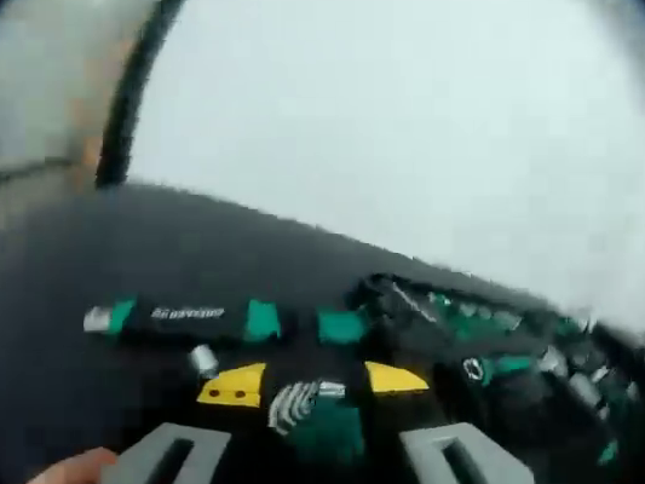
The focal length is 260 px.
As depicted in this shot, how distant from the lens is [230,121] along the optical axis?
41.5 cm

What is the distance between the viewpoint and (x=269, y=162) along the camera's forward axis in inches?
17.56

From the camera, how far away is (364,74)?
15.59 inches

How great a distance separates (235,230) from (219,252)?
3.12 inches

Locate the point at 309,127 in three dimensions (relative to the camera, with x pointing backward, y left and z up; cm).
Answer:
(-42.8, 2.4, 20.6)

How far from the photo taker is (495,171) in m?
0.459

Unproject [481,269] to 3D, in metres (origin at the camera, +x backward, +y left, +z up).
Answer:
(-0.536, -0.387, -0.063)

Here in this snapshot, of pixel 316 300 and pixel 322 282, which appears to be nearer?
pixel 316 300

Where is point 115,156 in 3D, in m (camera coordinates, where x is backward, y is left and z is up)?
(-0.397, 0.446, 0.191)

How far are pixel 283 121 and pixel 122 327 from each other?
41.0cm

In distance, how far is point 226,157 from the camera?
43.8cm

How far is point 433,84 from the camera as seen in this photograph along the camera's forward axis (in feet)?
1.314

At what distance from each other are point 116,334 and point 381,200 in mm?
457

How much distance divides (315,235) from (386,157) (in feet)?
0.647

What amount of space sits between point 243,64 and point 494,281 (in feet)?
2.455

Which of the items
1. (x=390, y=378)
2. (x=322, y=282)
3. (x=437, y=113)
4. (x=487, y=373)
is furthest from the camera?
(x=437, y=113)

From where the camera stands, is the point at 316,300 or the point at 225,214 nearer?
the point at 316,300

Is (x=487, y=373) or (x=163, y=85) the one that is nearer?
(x=487, y=373)

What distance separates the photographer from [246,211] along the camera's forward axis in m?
0.457

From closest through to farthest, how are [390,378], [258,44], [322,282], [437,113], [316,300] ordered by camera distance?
[390,378] → [316,300] → [322,282] → [258,44] → [437,113]

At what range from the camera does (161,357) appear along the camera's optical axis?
0.119 meters

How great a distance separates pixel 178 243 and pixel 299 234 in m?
0.201

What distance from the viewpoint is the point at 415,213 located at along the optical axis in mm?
487
